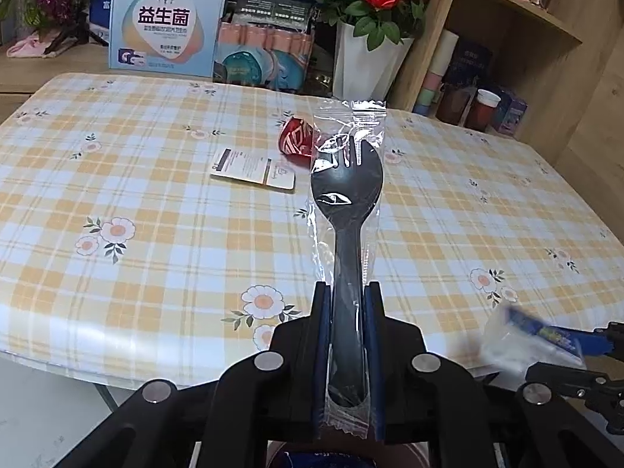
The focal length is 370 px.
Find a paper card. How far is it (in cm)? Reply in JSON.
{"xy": [240, 165], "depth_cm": 45.8}
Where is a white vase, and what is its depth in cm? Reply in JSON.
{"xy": [365, 75], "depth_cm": 78.3}
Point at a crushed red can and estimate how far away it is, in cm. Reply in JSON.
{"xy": [295, 142], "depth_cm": 49.9}
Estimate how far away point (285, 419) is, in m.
0.065
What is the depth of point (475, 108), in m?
0.918
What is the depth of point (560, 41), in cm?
83.2
